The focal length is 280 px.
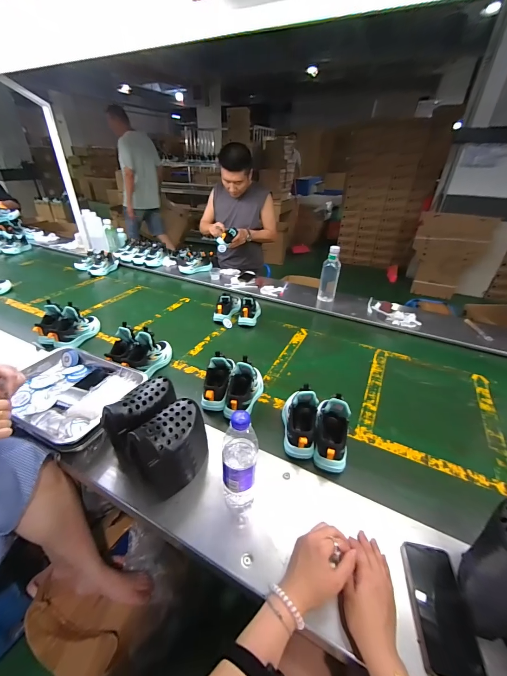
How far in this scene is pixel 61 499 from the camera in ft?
2.08

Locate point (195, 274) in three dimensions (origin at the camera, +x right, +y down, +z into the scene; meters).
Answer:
(-0.327, -0.365, 1.588)

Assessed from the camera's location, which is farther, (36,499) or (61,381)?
(61,381)

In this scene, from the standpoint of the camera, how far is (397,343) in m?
1.26

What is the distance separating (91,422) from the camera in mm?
649

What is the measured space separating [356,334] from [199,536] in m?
1.08

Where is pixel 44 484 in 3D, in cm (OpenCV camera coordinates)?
(-45.4, 31.7, 60.3)

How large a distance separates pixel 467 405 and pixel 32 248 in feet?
8.97

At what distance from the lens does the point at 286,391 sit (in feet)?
2.84

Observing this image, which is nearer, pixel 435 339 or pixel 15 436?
pixel 15 436

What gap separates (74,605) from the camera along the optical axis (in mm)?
816

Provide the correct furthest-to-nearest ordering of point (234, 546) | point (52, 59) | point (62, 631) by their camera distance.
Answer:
point (52, 59)
point (62, 631)
point (234, 546)

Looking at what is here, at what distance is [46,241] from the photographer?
2.20 meters

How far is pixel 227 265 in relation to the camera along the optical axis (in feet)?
6.25

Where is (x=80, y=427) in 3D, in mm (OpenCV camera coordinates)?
(-398, 203, 639)

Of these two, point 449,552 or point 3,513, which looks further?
point 3,513

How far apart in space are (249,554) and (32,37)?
2.32 meters

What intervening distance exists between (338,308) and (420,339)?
38.1cm

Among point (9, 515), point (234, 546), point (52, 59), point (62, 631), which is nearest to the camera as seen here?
point (234, 546)

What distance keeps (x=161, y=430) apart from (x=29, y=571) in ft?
2.72

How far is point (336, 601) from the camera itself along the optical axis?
1.479 feet

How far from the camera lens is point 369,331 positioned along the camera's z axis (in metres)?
1.31

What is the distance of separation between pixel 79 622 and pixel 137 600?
27.1 centimetres
